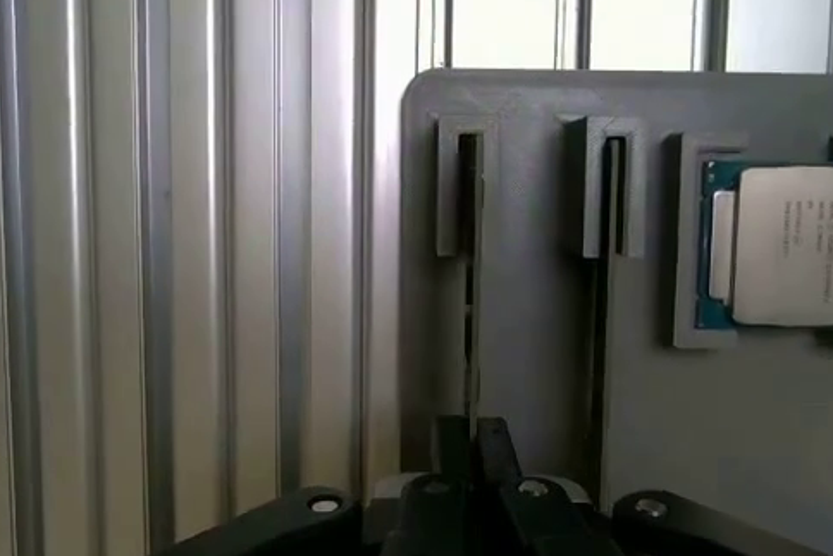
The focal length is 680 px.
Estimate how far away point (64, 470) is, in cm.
20.0
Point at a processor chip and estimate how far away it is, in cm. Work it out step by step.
Pixel: (806, 219)
Opposite edges: (802, 326), (809, 168)
Span in the image = √((809 − 802)² + (326 − 168)²) = 158 px
Real span ≈ 4.2 cm
Distance from the camera = focal length × real span ÷ span in the image = 680 × 4.2 ÷ 158 = 18.1 cm
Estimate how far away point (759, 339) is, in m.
0.193
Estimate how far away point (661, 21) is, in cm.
19.3
